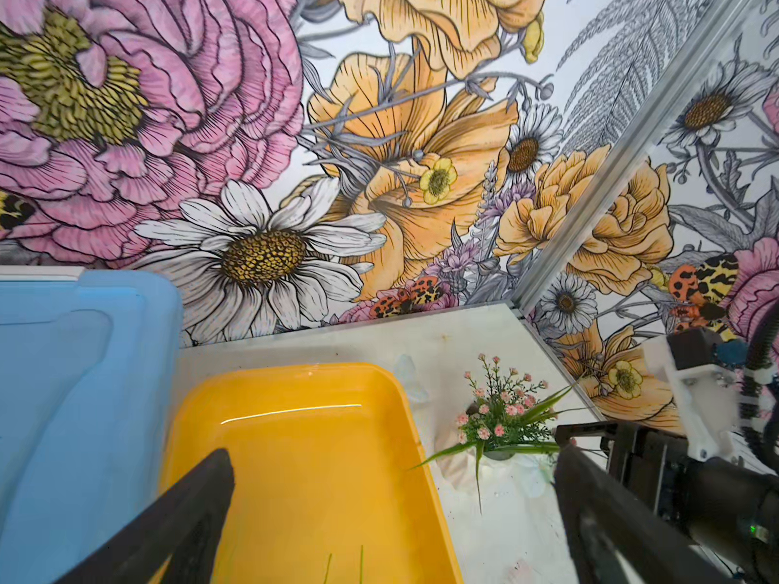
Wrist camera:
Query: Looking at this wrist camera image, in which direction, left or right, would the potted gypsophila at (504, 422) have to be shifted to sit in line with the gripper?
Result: left
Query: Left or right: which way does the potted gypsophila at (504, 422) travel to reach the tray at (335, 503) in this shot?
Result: left
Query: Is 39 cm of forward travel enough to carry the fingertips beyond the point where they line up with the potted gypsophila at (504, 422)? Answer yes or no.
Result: yes
